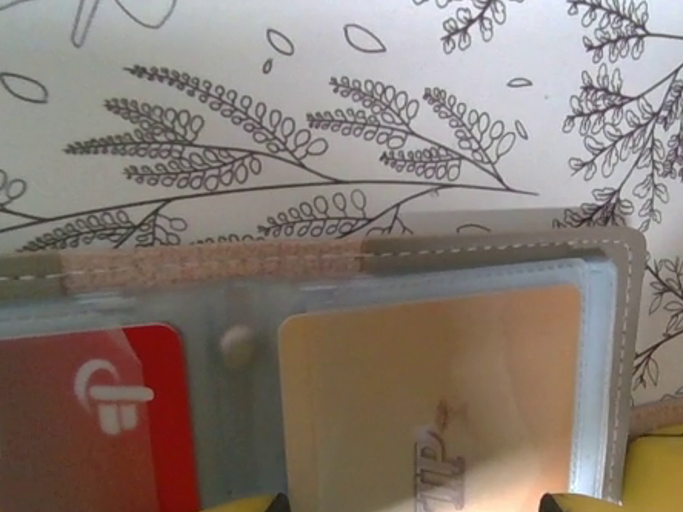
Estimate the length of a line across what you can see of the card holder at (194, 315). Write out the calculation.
True size ≈ 3.8 cm
Edge pixels: (271, 243), (282, 491)
Size in pixels = √((282 - 271)² + (491 - 243)²) = 248 px
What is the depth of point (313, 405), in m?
0.092
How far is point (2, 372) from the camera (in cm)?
7.3
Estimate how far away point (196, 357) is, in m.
0.083
